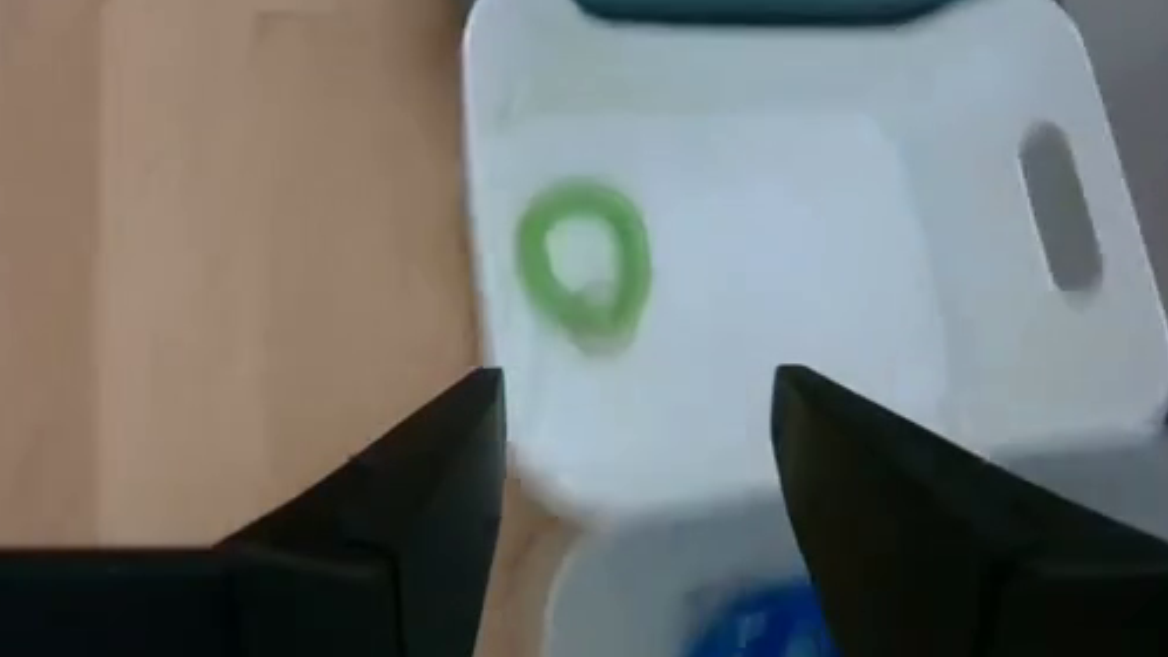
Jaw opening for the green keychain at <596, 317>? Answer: 44 millimeters
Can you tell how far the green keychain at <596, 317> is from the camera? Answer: 255 millimeters
